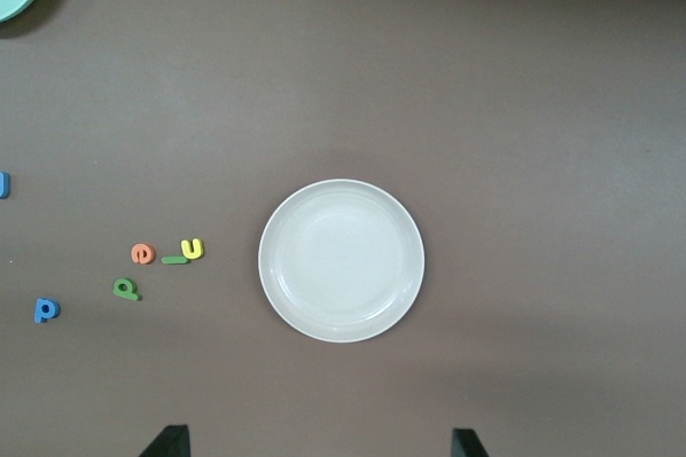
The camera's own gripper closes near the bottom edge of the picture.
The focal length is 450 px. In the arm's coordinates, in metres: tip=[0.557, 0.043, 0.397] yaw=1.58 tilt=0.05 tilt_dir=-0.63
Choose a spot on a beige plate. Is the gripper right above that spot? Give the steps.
Beige plate: at (340, 260)
Spot straight below the gripper: (350, 275)
Error right in the picture: about -0.014 m
Error up in the picture: about 0.019 m
Picture right, in the arm's axes = (cos(yaw), sin(yaw)) = (cos(1.58), sin(1.58)) = (-0.009, 1.000)
Picture up, in the arm's axes = (-sin(yaw), cos(yaw)) = (-1.000, -0.009)
Move = error right * picture right + error up * picture up = -0.014 * (-0.009, 1.000) + 0.019 * (-1.000, -0.009) = (-0.019, -0.014) m
Goal = tip + move = (0.557, 0.043) + (-0.019, -0.014) = (0.538, 0.029) m
Length of the move = sqrt((-0.019)^2 + (-0.014)^2) = 0.024 m
Lined up (within 0.02 m)? 0.024 >= 0.02, so no
